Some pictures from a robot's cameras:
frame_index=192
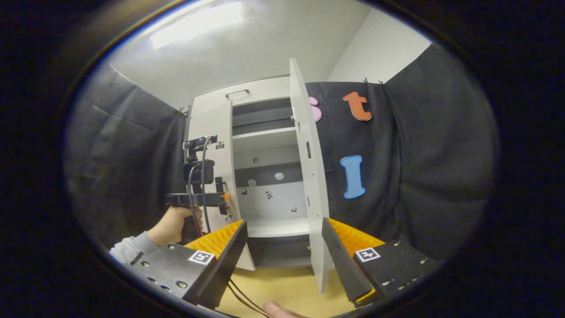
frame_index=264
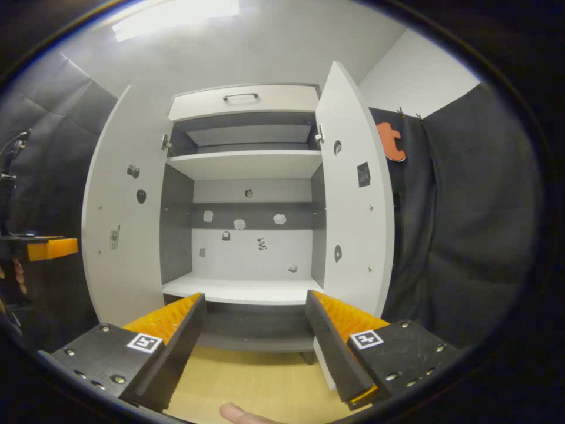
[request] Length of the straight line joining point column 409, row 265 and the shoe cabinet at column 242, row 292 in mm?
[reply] 860mm
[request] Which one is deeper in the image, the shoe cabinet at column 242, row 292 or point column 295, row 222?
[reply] point column 295, row 222
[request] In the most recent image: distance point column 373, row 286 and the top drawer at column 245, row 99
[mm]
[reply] 642mm
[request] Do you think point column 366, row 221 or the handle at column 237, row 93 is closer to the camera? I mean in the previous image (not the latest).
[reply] the handle at column 237, row 93
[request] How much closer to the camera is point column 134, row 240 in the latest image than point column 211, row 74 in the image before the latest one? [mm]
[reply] 1249mm
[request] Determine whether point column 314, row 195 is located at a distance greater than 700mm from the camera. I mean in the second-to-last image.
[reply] no
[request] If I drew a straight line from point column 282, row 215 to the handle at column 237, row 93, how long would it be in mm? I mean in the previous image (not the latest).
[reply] 799mm
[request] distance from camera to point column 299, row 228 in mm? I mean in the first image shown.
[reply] 508mm
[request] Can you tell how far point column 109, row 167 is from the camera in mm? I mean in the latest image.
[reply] 288mm
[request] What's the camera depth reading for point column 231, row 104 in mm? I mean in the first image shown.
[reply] 537mm
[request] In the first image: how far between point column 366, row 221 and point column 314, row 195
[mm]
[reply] 825mm
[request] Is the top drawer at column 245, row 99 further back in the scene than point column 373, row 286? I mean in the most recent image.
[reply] yes
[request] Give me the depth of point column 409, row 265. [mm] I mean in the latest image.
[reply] 809mm
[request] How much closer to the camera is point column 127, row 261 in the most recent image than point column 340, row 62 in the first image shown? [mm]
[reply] 1269mm
